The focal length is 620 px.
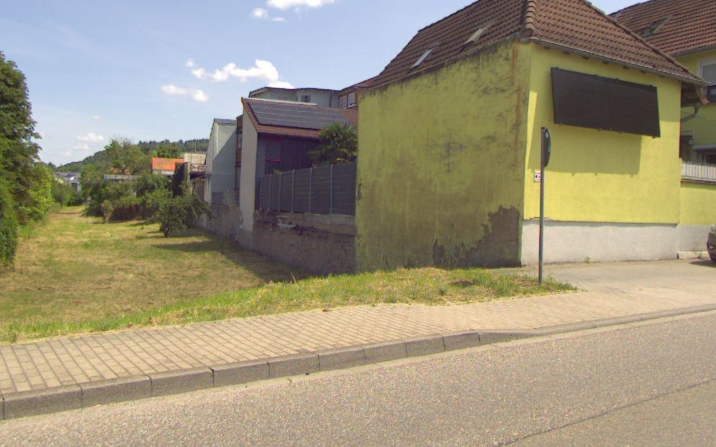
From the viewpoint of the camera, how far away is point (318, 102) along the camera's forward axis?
152 feet

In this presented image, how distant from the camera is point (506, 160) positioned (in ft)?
43.7

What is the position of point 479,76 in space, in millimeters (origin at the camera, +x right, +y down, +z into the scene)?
(2693, -3205, 14201)

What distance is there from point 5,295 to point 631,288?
16.7m

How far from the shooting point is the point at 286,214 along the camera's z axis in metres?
28.4

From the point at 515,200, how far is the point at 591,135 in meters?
2.57

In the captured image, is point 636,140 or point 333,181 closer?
point 636,140

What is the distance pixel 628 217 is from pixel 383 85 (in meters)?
7.45

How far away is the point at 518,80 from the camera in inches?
514

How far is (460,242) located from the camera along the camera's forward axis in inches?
582

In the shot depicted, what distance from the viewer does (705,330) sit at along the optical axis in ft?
24.6

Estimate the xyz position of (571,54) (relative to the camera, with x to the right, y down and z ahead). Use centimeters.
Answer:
(452, -350, 1369)

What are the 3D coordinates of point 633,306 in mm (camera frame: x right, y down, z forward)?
(3590, 1035, 8728)

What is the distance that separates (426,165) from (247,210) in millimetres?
21682

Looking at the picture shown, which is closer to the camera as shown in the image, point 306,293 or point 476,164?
point 306,293

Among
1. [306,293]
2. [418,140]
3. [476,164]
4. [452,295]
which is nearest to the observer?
[306,293]

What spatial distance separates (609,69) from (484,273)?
6.70m

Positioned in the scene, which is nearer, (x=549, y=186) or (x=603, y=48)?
(x=549, y=186)

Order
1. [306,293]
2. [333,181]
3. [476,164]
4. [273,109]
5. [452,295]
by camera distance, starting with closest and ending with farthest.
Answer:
[306,293], [452,295], [476,164], [333,181], [273,109]

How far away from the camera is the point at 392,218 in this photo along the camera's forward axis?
18010 mm

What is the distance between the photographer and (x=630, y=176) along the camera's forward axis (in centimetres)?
1489

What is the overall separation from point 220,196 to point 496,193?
34.6 metres

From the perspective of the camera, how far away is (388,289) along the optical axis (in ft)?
27.2
